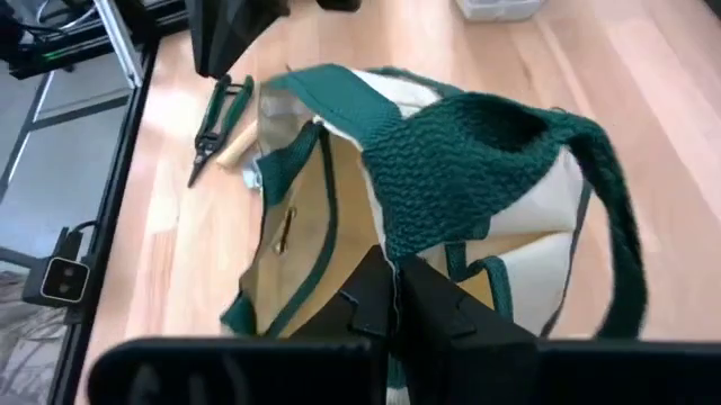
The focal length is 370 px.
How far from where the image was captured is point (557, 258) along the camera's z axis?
124 mm

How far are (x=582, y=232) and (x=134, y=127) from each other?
1.902ft

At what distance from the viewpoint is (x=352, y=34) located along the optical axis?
0.50m

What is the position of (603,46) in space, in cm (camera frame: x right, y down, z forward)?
(26.7, -16.8, 39.3)

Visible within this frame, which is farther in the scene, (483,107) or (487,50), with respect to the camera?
(487,50)

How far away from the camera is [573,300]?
296 mm

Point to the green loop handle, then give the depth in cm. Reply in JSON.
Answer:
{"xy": [484, 147], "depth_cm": 9.9}

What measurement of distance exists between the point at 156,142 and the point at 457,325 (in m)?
0.54

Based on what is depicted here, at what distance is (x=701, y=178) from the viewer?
0.31 metres

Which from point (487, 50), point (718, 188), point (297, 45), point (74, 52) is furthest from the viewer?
point (74, 52)

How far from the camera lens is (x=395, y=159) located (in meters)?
0.10

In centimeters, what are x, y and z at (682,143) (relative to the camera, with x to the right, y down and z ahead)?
(29.5, -5.2, 32.8)

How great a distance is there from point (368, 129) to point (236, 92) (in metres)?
0.45

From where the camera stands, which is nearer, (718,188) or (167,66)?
(718,188)

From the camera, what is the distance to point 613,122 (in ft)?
1.16

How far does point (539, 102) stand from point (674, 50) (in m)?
0.14

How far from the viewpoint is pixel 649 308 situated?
28.1 centimetres

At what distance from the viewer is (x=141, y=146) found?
507 mm
